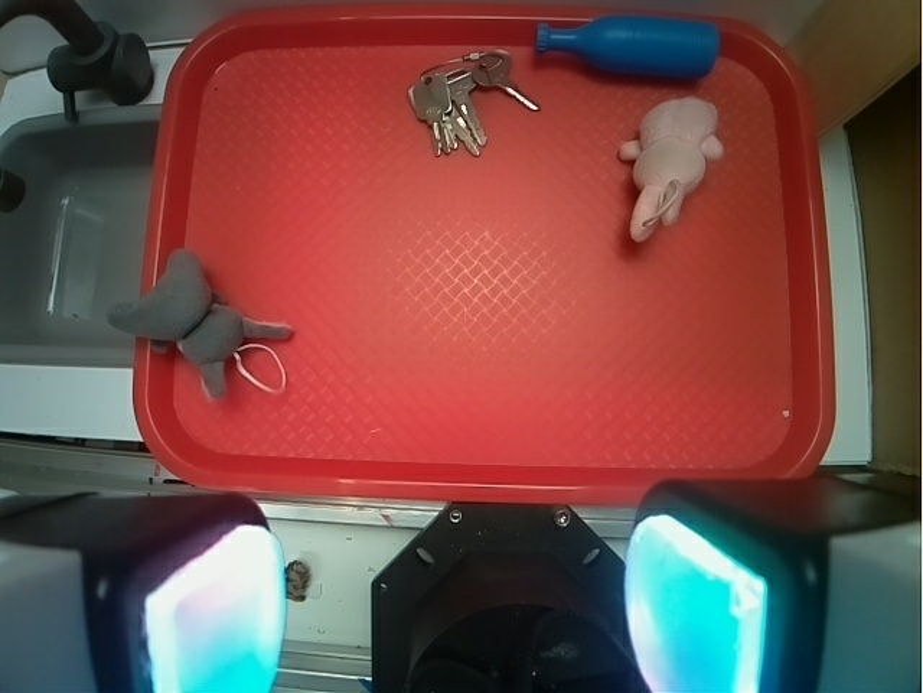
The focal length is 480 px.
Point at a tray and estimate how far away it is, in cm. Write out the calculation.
Position in the image: (476, 449)
Endpoints: (147, 244), (826, 261)
Apparent size = √((826 - 147)² + (261 - 244)²) = 679 px
Real size ≈ 41.3 cm
Distance = focal length × real size / apparent size = 480 × 41.3 / 679 = 29.2 cm
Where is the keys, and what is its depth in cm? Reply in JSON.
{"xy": [455, 103], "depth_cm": 29.4}
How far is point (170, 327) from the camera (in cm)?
25.9
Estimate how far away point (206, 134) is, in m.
0.303
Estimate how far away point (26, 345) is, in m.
0.300
